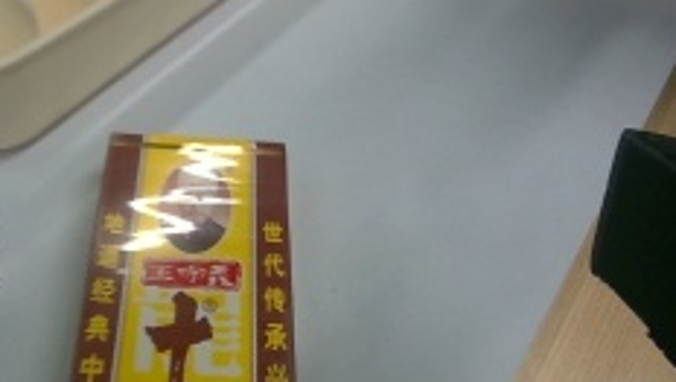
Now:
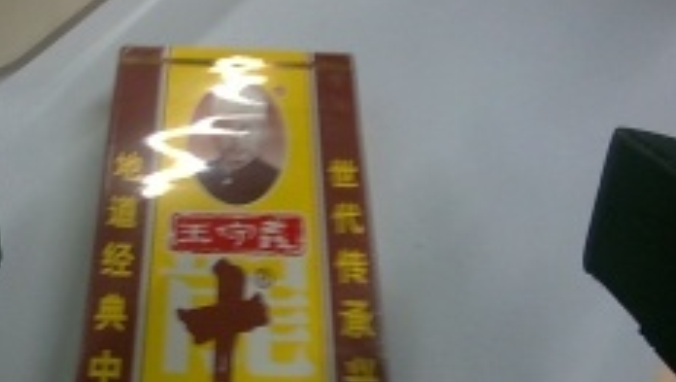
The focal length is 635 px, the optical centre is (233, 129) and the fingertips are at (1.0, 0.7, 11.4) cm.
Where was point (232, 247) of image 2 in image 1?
[187, 284]
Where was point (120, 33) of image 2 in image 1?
[111, 120]
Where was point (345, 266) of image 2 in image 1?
[269, 299]
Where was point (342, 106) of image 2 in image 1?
[275, 182]
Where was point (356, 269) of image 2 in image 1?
[277, 302]
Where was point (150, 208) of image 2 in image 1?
[128, 254]
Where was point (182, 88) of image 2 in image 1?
[155, 166]
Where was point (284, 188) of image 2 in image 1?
[228, 241]
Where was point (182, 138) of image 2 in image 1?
[154, 203]
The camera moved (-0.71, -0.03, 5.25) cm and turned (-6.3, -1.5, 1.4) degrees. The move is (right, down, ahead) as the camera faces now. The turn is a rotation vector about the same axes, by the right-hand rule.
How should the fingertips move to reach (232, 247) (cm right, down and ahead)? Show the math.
Same point in image 1: (187, 284)
Lens distortion: small
Corrected for the turn = (187, 284) rotated by (6.3, 1.5, -1.4) degrees = (207, 212)
Parallax in y = 212 - 247 = -35 px
Pixels from centre = 212 - 129 = 83 px
Depth = (focal length · move down - pixels from centre · move ahead) / parallax = (635 · (-0.03) - 83 · 5.25) / (-35) = (-19.05 - 435.75) / (-35) = -454.8 / (-35) = 13.0 cm
Right of the camera = (x - centre x) · depth / focal length = (232 - 233) · 13.0 / 635 = 0.0 cm
Down from the camera = (y - centre y) · depth / focal length = (247 - 129) · 13.0 / 635 = 2.4 cm
Offset = (right, down, depth) - fingertips = (0.0, 2.4, 13.0) - (1.0, 0.7, 11.4) = (-1.0, 1.7, 1.6) cm
Between the fingers? no
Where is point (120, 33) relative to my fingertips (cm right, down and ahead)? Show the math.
Same point in image 1: (111, 120)
Lens distortion: small
Corrected for the turn = (111, 120) rotated by (6.3, 1.5, -1.4) degrees = (126, 53)
Parallax in y = 53 - 33 = 20 px
Pixels from centre = 53 - 129 = -76 px
Depth = (focal length · move down - pixels from centre · move ahead) / parallax = (635 · (-0.03) - (-76) · 5.25) / 20 = (-19.05 - (-399)) / 20 = 379.95 / 20 = 19.0 cm
Right of the camera = (x - centre x) · depth / focal length = (120 - 233) · 19.0 / 635 = -3.4 cm
Down from the camera = (y - centre y) · depth / focal length = (33 - 129) · 19.0 / 635 = -2.9 cm
Offset = (right, down, depth) - fingertips = (-3.4, -2.9, 19.0) - (1.0, 0.7, 11.4) = (-4.4, -3.6, 7.6) cm
Between the fingers? no
